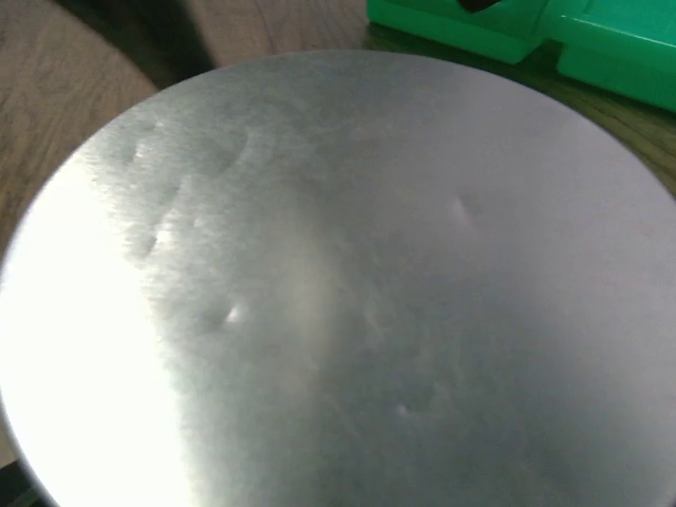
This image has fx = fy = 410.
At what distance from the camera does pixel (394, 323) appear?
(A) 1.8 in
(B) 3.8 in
A
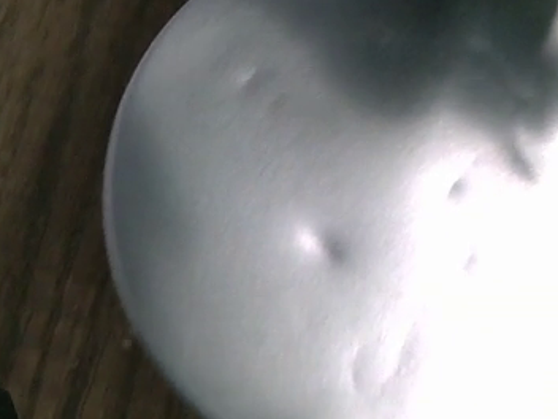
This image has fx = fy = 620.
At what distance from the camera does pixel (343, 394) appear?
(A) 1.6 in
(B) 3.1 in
B
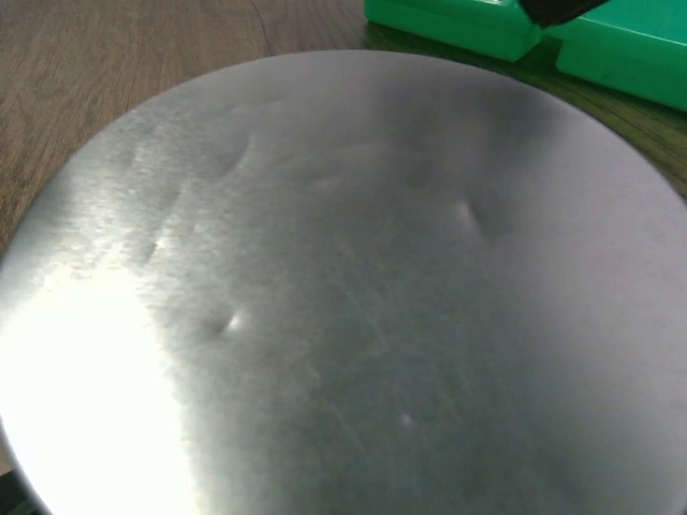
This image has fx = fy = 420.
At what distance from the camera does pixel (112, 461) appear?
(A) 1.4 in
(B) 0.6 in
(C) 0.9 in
A
